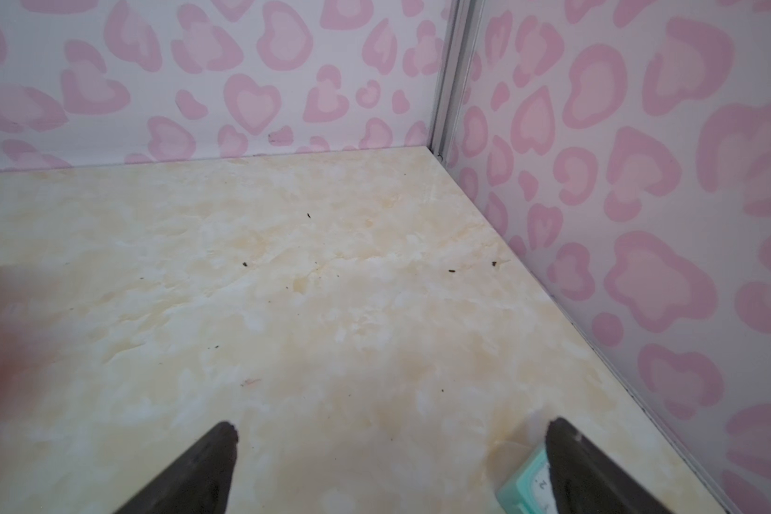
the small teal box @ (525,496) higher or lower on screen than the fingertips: lower
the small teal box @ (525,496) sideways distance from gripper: 77 millimetres to the right
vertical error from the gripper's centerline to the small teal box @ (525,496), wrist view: 104 millimetres down
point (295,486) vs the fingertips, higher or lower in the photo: lower
